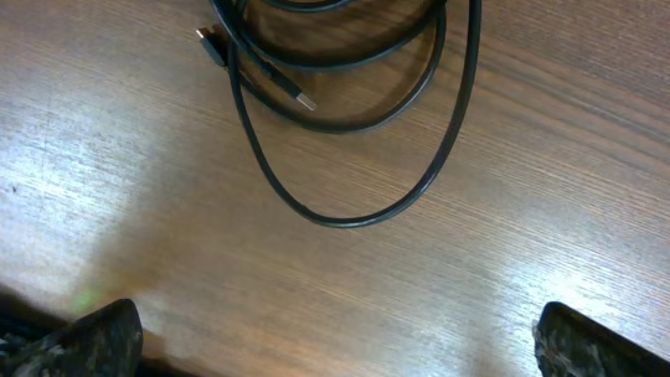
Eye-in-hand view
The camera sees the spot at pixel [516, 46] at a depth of 230 mm.
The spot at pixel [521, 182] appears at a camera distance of 259 mm.
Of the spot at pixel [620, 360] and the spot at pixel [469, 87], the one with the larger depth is the spot at pixel [469, 87].
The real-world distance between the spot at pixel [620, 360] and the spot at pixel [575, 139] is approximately 210 mm.
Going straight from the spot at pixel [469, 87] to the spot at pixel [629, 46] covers 88 mm.
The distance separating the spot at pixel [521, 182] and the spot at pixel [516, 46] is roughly 85 mm.
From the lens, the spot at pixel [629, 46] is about 221 mm away.
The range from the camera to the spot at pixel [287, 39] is 250 mm.
